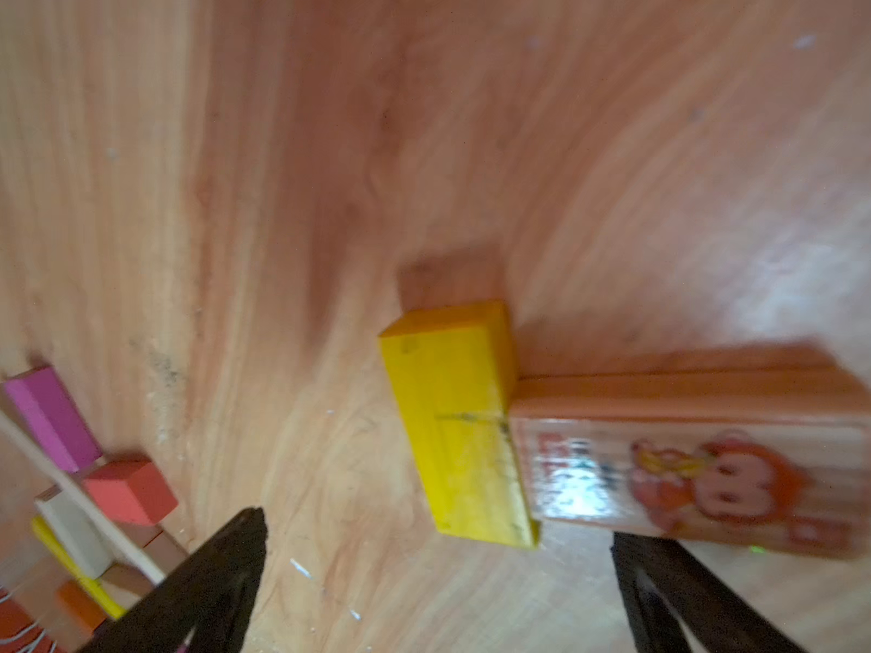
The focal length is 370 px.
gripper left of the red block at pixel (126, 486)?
no

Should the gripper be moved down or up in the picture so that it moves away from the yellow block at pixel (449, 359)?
down

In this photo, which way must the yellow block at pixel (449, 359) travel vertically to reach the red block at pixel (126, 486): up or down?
down

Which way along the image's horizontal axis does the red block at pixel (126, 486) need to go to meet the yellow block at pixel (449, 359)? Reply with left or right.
right

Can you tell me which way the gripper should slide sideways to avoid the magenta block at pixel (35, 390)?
right

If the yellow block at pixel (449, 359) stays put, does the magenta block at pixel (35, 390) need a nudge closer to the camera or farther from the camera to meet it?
closer

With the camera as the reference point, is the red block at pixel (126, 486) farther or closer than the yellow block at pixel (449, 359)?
farther

